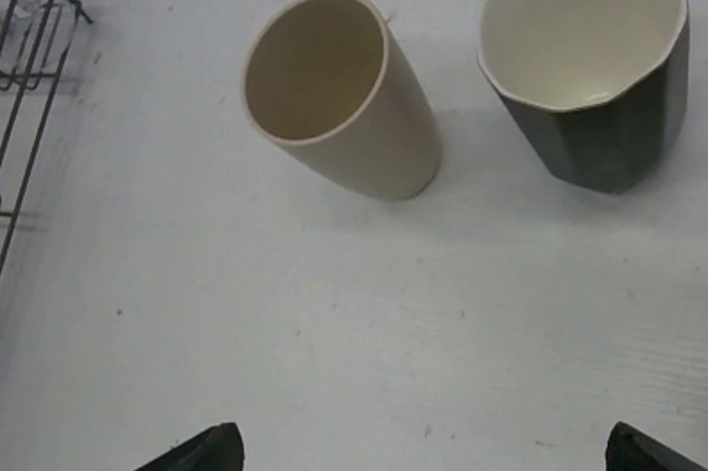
Should I advise someone starting from the beige tumbler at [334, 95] to search to the right in the image for the black handled mug? Answer: yes
When the beige tumbler and the black handled mug are slid together sideways, which edge of the beige tumbler makes contact, right or left? Answer: right
